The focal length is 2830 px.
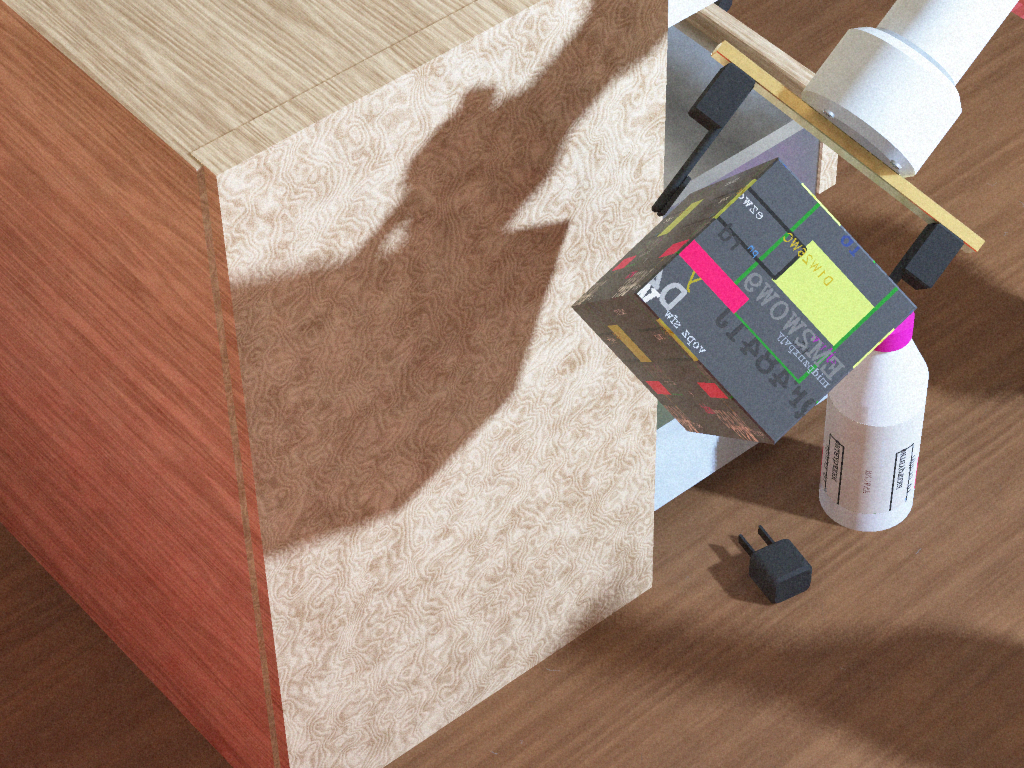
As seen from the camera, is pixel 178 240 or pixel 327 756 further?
pixel 327 756

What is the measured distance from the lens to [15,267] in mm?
1349

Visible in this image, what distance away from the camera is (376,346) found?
4.098 ft

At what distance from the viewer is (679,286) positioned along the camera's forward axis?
1.04 meters

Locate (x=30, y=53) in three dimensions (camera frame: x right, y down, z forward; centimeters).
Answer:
(-20.4, -14.0, 120.0)

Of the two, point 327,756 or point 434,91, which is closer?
point 434,91

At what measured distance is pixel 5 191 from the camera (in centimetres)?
130.8

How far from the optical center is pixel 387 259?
121.9 cm

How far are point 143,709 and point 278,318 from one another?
36.7cm

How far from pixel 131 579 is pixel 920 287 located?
478 mm

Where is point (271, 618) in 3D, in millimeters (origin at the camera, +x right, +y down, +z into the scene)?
(-112, 109, 1314)

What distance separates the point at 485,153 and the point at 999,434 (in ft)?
1.64

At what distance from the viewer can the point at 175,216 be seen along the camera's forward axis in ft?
3.81

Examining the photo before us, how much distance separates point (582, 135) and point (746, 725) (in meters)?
0.37

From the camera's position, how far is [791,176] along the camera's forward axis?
41.22 inches

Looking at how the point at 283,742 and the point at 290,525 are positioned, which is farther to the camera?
the point at 283,742

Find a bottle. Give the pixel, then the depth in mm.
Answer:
(875, 436), 1507 mm

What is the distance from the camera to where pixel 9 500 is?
1.54m
